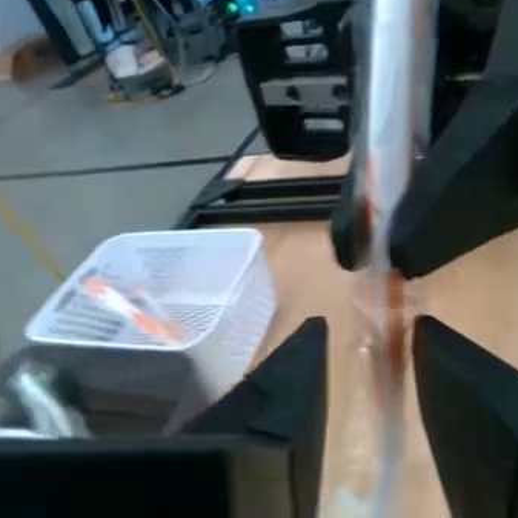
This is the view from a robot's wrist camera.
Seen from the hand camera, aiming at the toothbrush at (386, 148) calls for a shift up.
